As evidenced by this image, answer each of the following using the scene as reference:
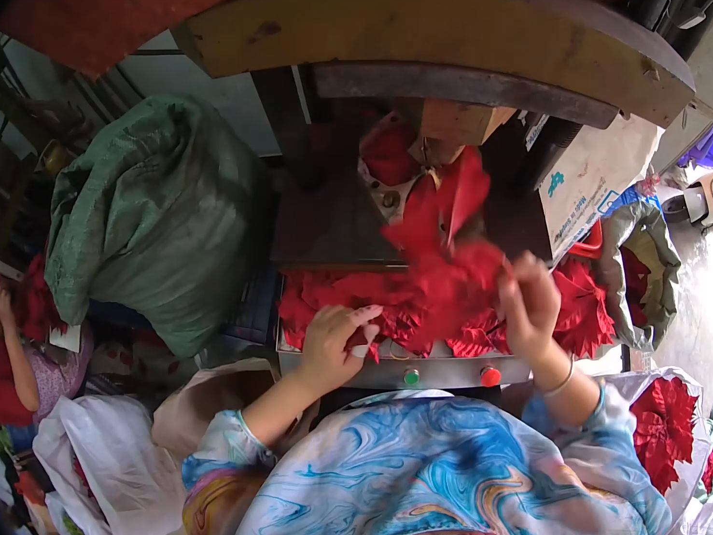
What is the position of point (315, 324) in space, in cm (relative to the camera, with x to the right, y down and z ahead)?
(-5.3, 7.3, 37.3)

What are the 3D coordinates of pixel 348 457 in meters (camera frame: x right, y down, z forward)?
(-0.012, 0.199, 0.264)

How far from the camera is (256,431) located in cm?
33.3

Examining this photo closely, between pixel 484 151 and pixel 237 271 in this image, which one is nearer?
pixel 484 151

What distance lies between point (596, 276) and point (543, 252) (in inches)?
10.98

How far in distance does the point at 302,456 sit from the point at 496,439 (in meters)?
0.206

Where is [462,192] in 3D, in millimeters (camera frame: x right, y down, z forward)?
(106, -75, 278)

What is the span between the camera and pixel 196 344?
0.613 metres

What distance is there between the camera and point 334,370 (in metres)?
0.346

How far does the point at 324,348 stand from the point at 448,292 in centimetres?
15.2

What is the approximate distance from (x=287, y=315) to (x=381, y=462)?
1.065 ft

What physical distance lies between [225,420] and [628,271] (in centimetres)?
104.1

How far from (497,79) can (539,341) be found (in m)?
0.245

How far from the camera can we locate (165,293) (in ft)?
1.411

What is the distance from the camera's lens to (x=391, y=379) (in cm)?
53.5

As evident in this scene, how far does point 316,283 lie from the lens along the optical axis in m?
0.539

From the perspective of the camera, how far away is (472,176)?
27.6 cm

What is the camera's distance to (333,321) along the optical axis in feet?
1.188

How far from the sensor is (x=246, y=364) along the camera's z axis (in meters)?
0.579
